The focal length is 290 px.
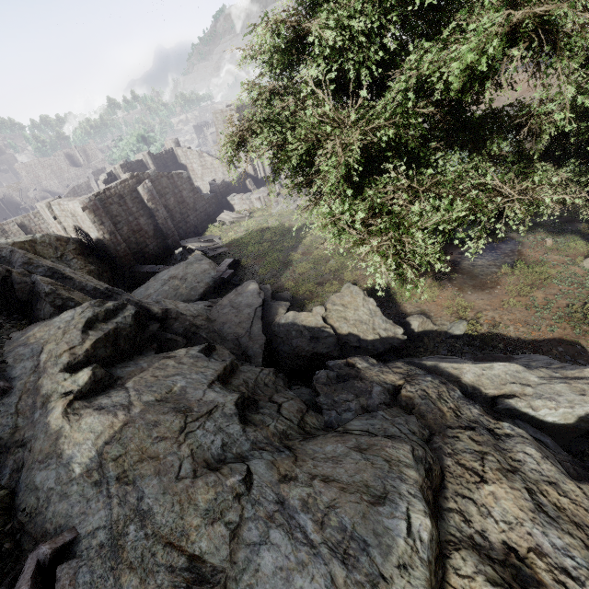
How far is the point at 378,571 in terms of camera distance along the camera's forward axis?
9.57 ft

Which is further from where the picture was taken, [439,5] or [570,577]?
[439,5]

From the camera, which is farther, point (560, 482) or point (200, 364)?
point (200, 364)

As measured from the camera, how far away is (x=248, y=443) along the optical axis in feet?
15.4

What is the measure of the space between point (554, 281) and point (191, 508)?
1495cm

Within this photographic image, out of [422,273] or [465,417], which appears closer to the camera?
[465,417]

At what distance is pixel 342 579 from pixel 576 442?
809cm

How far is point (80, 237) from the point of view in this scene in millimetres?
24656

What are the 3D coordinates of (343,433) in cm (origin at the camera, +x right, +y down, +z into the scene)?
(80, 227, 479)

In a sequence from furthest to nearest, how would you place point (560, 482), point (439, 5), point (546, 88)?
point (439, 5)
point (546, 88)
point (560, 482)

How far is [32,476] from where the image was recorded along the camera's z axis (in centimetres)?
464

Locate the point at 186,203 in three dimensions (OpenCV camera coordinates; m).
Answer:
(-10.85, -9.10, 29.56)

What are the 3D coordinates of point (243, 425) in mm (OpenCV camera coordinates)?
(-860, 2209, 4961)

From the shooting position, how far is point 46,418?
5477mm

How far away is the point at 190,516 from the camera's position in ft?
11.7

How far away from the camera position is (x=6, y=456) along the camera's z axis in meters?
5.22

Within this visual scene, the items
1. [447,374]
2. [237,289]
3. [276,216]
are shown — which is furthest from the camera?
[276,216]

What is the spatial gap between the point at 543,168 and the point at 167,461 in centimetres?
1436

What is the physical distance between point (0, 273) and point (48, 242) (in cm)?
1134

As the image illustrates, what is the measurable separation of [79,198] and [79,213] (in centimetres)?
115

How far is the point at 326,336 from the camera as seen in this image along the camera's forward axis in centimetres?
1109

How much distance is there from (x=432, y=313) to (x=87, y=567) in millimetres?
12684

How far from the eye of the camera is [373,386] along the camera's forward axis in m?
6.66
